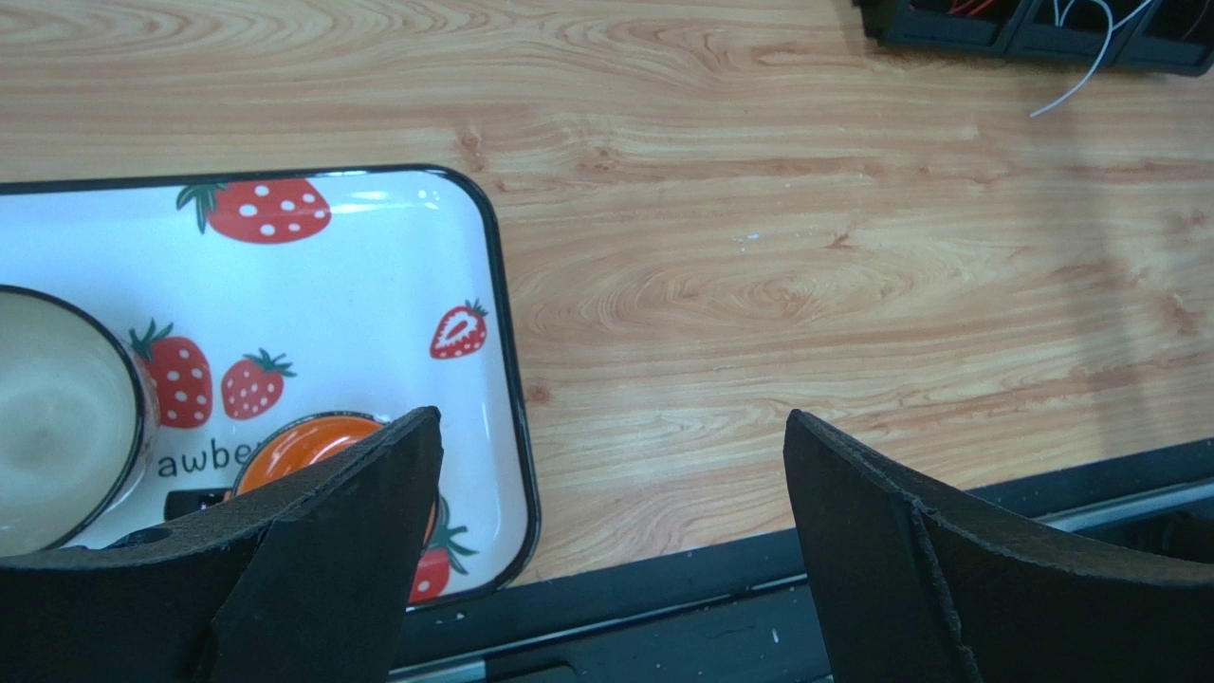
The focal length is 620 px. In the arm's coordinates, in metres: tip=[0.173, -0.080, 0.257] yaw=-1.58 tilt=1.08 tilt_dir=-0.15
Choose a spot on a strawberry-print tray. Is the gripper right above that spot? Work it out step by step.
Strawberry-print tray: at (318, 276)
Going straight down, the gripper lands at: (516, 447)
Error right in the image ≈ -0.123 m
Error up in the image ≈ 0.100 m
Image right, in the arm's axes = (cos(yaw), sin(yaw)) = (cos(-1.58), sin(-1.58)) = (-0.009, -1.000)
Image up, in the arm's axes = (-sin(yaw), cos(yaw)) = (1.000, -0.009)
Move = error right × image right + error up × image up = -0.123 × (-0.009, -1.000) + 0.100 × (1.000, -0.009) = (0.101, 0.122) m
Target = tip + move = (0.173, -0.080) + (0.101, 0.122) = (0.274, 0.042) m
Length of the move = √(0.101² + 0.122²) = 0.158 m
Lined up (within 0.02 m)? 0.158 ≥ 0.02, so no
